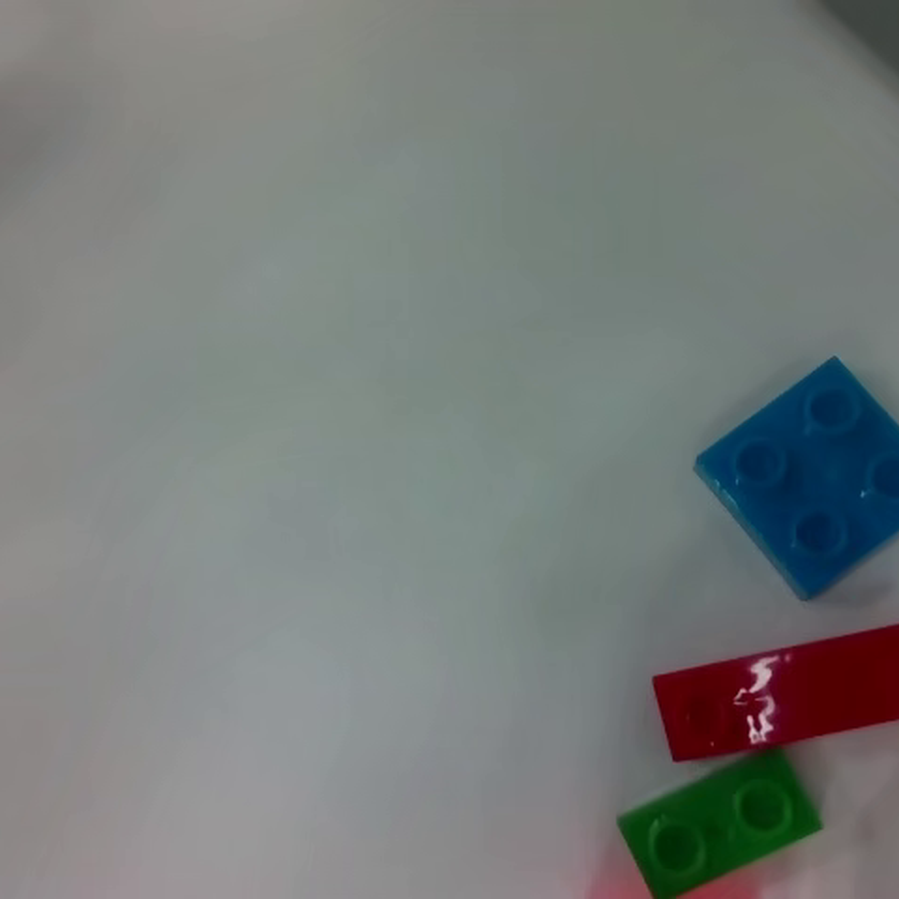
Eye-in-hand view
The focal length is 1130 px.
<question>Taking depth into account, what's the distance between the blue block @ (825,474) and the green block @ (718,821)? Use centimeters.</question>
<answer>6.4 cm</answer>
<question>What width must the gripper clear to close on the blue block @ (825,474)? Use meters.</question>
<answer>0.033 m</answer>
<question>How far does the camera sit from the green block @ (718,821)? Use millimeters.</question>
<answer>196 mm</answer>
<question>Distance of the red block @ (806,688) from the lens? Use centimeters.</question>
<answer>19.6 cm</answer>
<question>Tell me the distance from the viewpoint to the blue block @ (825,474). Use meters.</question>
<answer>0.204 m</answer>
